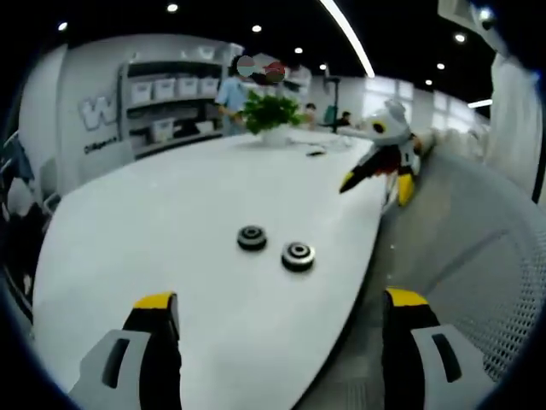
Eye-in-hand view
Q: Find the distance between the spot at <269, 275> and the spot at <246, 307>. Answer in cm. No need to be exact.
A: About 5 cm.
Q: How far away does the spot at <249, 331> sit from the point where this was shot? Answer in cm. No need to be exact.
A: I'd estimate 15 cm.
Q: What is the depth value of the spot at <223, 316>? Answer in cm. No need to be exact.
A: About 16 cm from the camera.
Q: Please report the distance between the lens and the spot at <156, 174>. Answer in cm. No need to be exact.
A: The camera is 57 cm from the spot at <156, 174>.
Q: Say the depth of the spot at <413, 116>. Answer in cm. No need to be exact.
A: 322 cm, roughly.
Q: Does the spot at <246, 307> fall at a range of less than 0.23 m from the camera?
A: yes
